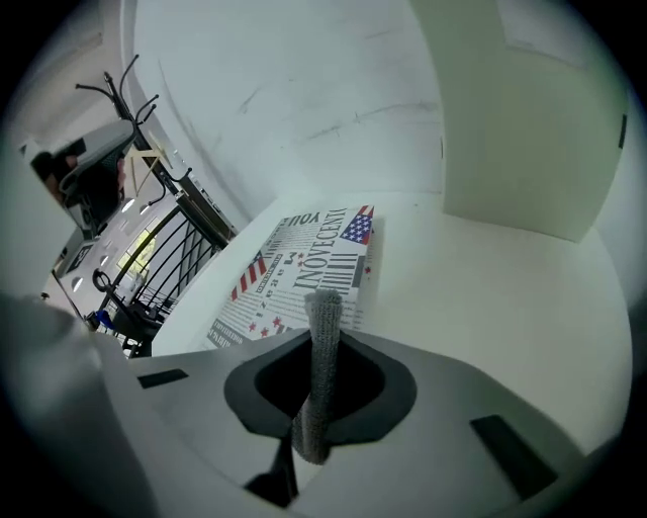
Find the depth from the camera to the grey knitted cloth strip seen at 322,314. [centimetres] about 8.6 cm
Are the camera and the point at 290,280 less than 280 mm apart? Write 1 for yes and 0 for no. 1
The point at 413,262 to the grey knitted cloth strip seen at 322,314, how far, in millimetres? about 127 mm
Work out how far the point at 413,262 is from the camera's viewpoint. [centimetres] about 15.7 cm
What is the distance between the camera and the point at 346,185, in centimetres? about 31.8 cm
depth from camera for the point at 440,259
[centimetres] about 14.6 cm
